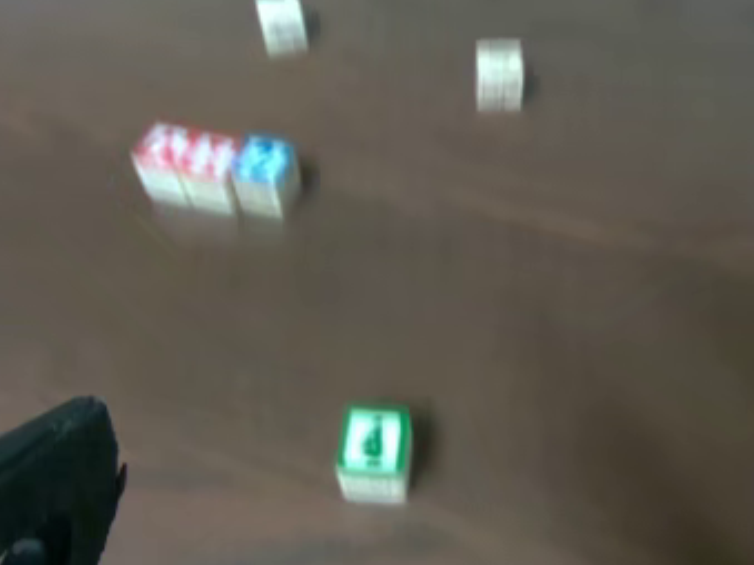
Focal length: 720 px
the block at (370, 461) along-axis offset from fingertips (meters):
0.160
wrist-cam fingertip alignment to the block at (370, 461) (meters; count right and down as positive):
-0.038, +0.163
